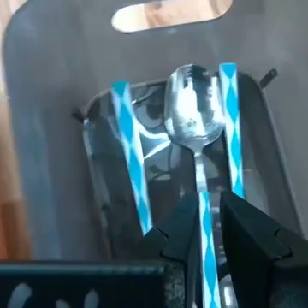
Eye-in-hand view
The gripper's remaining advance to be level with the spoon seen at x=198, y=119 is 53mm.
